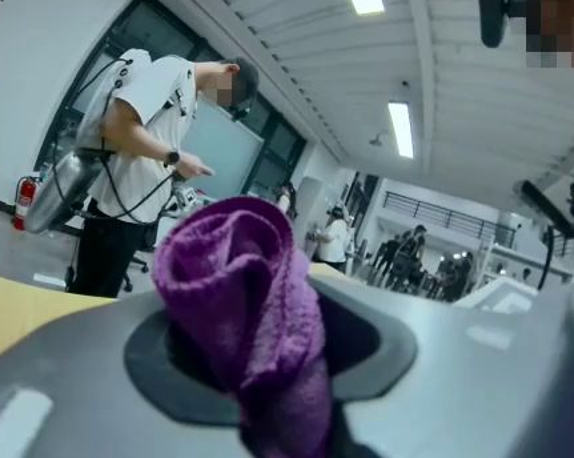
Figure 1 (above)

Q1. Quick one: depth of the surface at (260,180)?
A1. 3.29 m

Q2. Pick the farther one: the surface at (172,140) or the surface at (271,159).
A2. the surface at (271,159)

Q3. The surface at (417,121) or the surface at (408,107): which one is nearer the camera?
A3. the surface at (408,107)

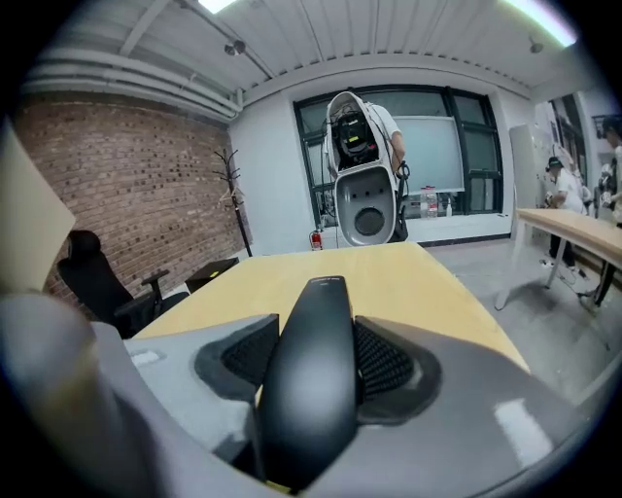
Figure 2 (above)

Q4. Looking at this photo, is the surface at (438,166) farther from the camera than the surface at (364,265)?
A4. yes

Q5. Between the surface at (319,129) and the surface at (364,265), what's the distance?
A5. 2.49 m

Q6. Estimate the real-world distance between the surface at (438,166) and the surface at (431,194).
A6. 0.57 m

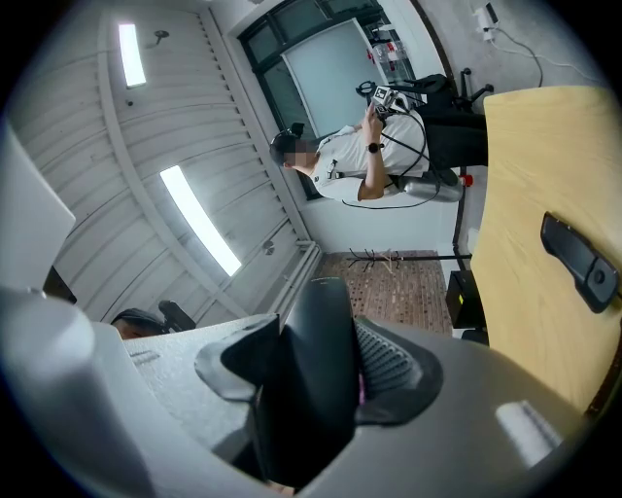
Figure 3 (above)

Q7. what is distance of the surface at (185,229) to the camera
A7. 1.27 m

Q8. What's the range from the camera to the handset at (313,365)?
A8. 0.07 m

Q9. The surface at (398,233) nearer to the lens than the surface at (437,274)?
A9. no

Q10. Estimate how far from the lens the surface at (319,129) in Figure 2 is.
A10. 1.97 m

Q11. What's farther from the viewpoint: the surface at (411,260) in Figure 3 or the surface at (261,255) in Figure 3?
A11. the surface at (261,255) in Figure 3

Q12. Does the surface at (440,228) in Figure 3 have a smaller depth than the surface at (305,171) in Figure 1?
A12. yes

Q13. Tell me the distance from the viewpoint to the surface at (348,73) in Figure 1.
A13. 1.87 m

